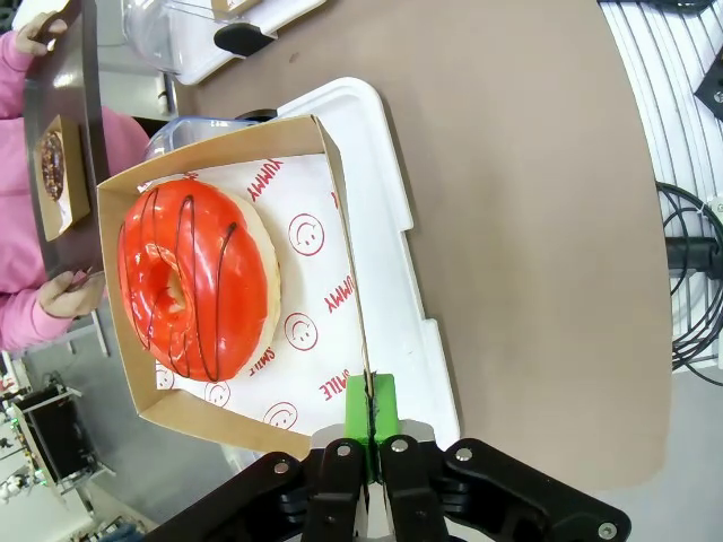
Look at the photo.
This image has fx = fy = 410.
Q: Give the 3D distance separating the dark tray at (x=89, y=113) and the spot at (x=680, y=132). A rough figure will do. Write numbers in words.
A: seventy-five centimetres
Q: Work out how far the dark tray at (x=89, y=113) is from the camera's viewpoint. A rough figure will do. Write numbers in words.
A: forty centimetres
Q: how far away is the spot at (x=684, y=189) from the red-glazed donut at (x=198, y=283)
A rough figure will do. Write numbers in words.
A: fifty-six centimetres
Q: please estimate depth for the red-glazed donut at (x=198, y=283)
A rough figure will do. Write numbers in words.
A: fifteen centimetres
